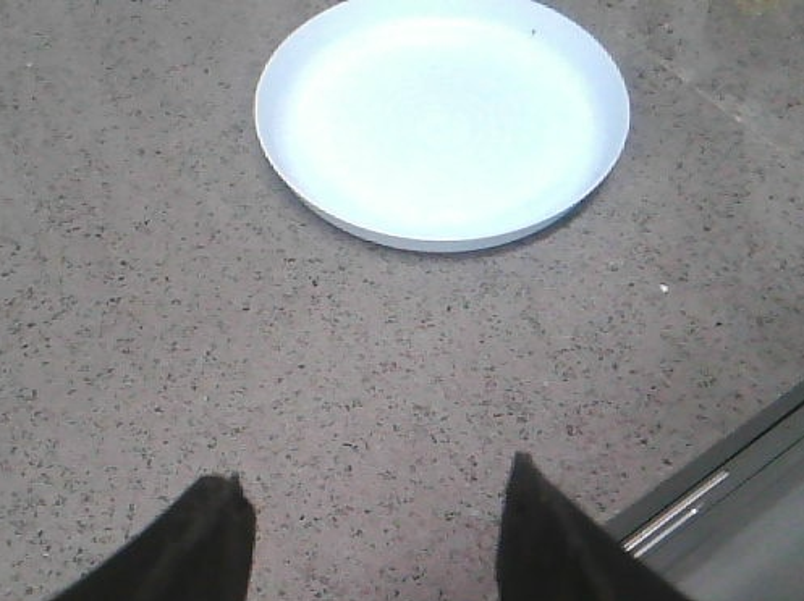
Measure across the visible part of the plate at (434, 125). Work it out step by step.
True size ≈ 18.1 cm
Edge pixels: (256, 126), (628, 126)
Apparent size = 628 - 256 = 372 px
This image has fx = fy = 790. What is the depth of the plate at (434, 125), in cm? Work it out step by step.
Depth = focal length × true size / apparent size = 790 × 18.1 / 372 = 38.4 cm
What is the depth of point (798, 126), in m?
0.406
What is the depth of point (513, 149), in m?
0.395
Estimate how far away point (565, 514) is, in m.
0.105
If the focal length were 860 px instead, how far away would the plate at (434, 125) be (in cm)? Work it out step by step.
Depth = focal length × true size / apparent size = 860 × 18.1 / 372 = 41.8 cm
